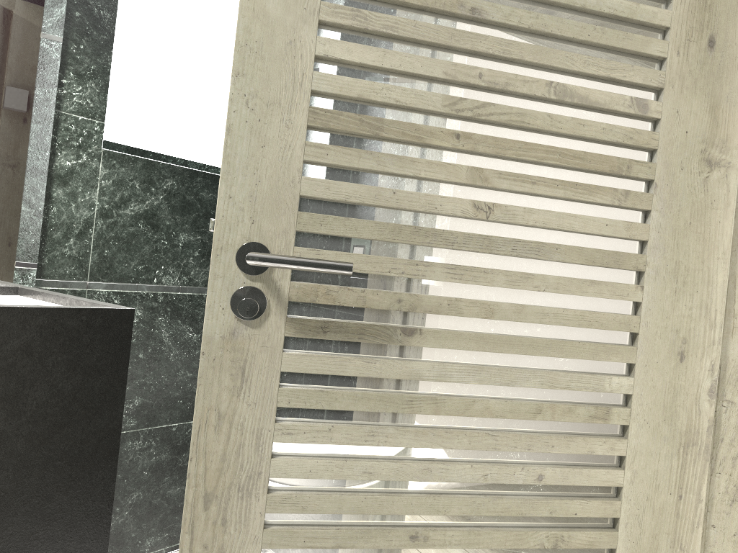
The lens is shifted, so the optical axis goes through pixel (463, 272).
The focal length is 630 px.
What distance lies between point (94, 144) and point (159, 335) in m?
0.74

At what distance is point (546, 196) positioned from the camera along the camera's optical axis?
51.4 inches

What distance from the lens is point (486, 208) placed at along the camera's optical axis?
125cm

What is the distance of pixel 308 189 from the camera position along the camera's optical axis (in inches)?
46.0

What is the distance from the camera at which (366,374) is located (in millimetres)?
1200

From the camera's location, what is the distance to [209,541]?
3.73 feet

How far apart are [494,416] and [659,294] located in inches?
17.3

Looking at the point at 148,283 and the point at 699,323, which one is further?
the point at 148,283

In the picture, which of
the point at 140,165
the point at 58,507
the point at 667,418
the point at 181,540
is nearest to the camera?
the point at 181,540

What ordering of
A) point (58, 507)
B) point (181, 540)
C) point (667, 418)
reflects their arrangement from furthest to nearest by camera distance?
point (58, 507), point (667, 418), point (181, 540)

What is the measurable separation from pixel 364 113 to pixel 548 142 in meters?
0.38

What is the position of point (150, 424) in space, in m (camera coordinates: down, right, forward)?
(0.59, -1.20, 2.43)

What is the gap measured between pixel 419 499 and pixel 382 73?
833 mm

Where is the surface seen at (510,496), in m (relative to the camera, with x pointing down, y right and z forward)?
(0.46, 0.10, 1.29)

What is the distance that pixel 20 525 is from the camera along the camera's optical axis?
1506mm

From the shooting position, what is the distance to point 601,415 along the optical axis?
4.33 ft

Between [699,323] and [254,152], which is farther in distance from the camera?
[699,323]

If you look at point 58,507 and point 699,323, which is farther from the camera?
point 58,507

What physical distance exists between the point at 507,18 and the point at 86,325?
4.17ft

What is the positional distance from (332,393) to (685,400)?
75cm

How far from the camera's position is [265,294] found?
45.4 inches

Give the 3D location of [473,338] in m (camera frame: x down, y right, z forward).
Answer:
(0.13, 0.02, 1.25)

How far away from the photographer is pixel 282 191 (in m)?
1.16
